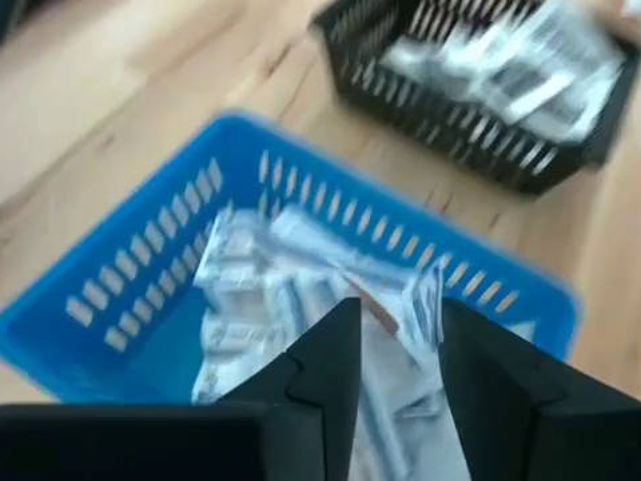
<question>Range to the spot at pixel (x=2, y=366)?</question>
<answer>Maybe 7.3 in.</answer>
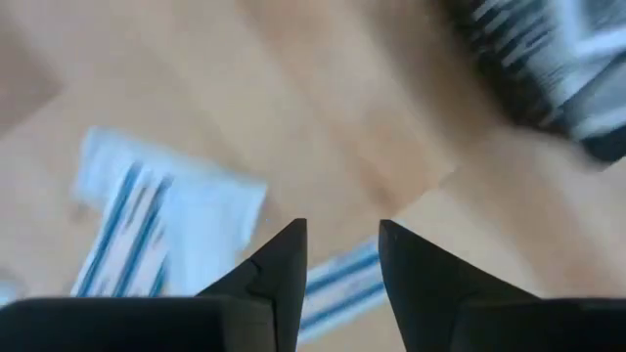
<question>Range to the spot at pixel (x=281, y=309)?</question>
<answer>Maybe 2.5 in.</answer>
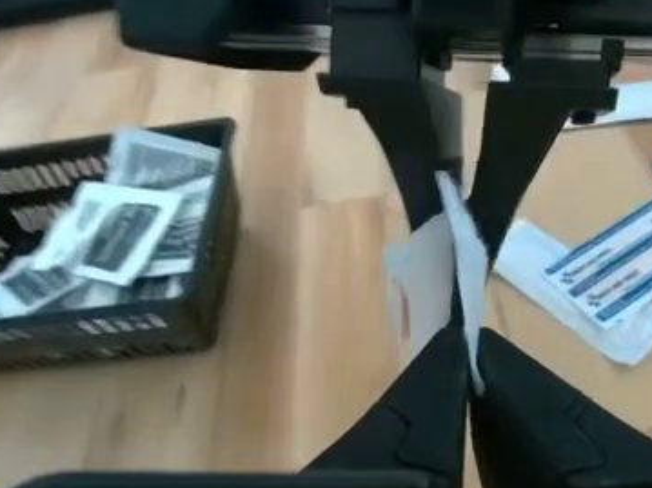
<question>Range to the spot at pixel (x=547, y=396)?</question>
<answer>Maybe 2.9 in.</answer>
